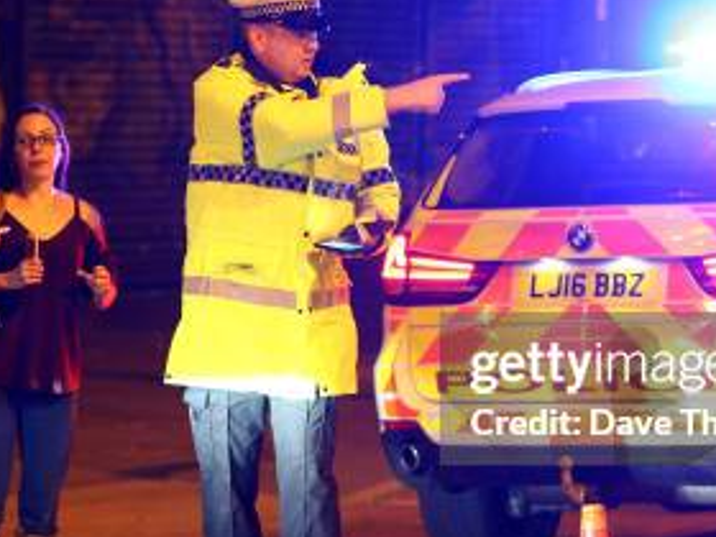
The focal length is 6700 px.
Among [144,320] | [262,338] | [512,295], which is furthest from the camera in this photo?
[144,320]

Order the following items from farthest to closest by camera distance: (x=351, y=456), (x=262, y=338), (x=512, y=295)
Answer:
(x=351, y=456), (x=512, y=295), (x=262, y=338)

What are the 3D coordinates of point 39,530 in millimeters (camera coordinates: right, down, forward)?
(-879, 724, 18499)

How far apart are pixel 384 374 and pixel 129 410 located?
10.8 m

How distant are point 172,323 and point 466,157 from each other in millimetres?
18394

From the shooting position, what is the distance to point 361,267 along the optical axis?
43.9 m

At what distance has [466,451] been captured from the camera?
21134 millimetres

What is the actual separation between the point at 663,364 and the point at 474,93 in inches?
1003

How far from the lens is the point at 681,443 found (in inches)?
811

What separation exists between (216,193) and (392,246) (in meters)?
3.73

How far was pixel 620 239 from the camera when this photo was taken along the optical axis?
20695 mm

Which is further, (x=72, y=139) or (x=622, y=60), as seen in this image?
(x=622, y=60)

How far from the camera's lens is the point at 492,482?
21214 mm

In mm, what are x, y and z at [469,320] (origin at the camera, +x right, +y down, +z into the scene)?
(351, 165, 21131)

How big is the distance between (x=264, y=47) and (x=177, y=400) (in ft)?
49.2

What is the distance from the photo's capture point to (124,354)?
36.8 meters

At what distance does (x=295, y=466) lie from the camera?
1788cm

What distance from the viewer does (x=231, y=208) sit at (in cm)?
1786

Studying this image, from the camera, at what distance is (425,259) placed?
21.4 metres

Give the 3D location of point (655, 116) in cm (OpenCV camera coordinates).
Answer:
(94, -48, 2122)

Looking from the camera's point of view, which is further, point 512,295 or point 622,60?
point 622,60

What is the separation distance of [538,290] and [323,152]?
11.0ft

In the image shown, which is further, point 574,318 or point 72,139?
point 72,139
